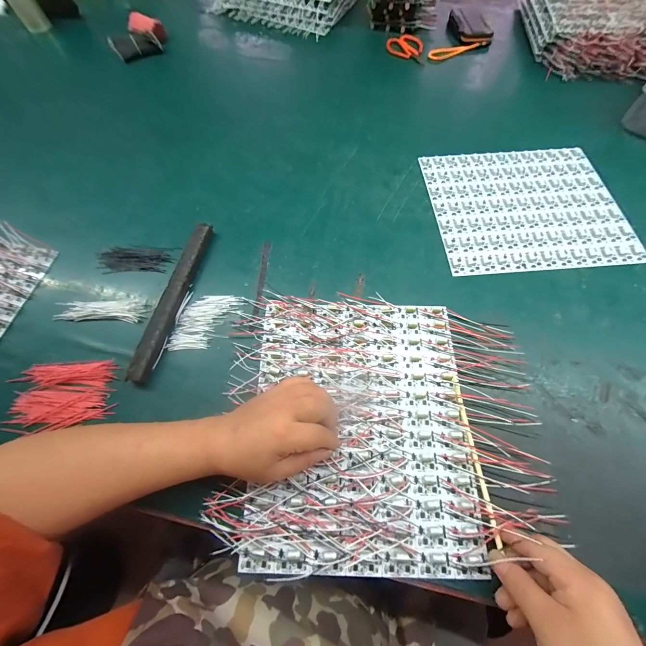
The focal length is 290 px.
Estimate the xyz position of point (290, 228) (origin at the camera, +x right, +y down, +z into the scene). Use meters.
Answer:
(-0.051, -0.147, 0.448)

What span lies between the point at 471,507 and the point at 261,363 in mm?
278

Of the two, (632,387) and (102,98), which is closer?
(632,387)

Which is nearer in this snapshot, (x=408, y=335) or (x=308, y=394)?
(x=308, y=394)

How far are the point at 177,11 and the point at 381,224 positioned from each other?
4.379 feet

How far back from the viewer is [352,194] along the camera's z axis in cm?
47.4

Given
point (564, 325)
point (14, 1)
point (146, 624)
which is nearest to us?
point (146, 624)

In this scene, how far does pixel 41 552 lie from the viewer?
0.797 ft

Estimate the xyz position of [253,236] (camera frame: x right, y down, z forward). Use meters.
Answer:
(-0.106, -0.132, 0.441)

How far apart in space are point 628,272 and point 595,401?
21.4 cm

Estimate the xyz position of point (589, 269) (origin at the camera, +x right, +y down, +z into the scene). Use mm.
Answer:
(383, -76, 413)

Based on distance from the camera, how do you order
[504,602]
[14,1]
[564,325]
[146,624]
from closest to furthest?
[146,624]
[504,602]
[564,325]
[14,1]

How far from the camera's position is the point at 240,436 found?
0.27m

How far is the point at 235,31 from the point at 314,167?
531mm

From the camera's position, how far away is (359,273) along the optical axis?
41.4 centimetres

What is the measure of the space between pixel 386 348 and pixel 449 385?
87 millimetres

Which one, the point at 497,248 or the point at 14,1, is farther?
the point at 14,1

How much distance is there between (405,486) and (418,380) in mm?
117

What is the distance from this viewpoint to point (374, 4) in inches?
25.47

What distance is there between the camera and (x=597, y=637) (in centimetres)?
19.4

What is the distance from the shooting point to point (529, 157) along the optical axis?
507 mm

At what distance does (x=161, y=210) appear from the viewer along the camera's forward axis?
1.472 feet

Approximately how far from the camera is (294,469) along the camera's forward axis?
0.28 metres
